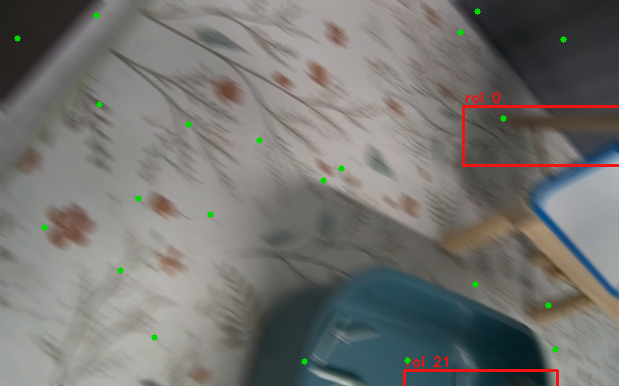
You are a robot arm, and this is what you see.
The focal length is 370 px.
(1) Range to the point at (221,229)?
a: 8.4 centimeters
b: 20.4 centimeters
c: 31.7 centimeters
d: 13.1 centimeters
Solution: b
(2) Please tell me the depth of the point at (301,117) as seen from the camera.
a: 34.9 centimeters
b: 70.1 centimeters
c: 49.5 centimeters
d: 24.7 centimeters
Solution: d
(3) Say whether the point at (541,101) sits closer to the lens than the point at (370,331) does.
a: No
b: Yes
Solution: a
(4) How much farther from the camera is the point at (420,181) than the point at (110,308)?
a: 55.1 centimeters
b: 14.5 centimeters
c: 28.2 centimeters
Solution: b
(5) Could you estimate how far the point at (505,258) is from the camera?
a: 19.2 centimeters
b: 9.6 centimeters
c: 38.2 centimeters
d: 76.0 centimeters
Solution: c
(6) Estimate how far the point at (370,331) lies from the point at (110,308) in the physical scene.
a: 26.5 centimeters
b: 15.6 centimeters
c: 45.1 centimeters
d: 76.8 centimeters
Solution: b
